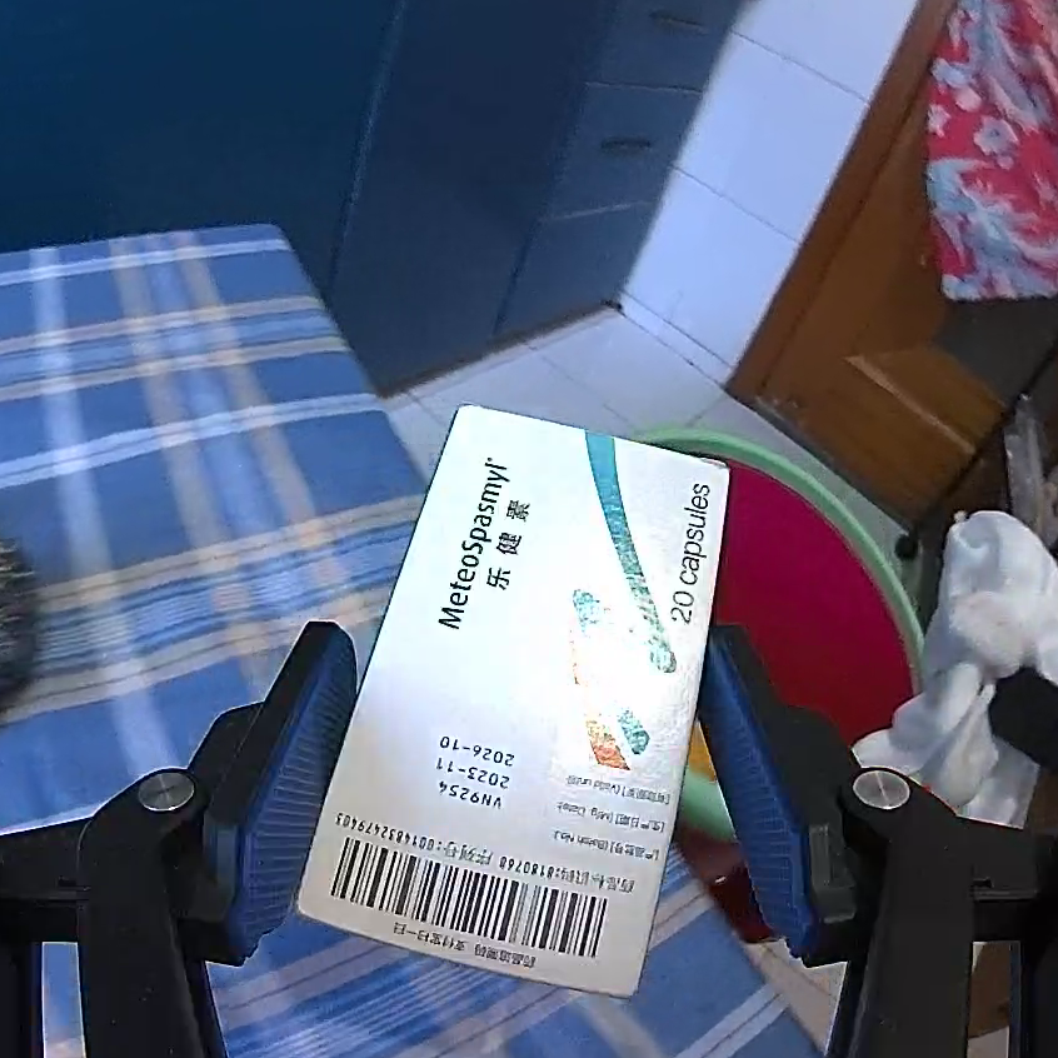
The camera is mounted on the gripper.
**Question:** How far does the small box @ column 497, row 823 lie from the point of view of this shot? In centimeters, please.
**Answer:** 9.5 cm or so.

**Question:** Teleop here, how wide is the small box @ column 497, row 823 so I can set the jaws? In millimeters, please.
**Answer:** roughly 48 mm

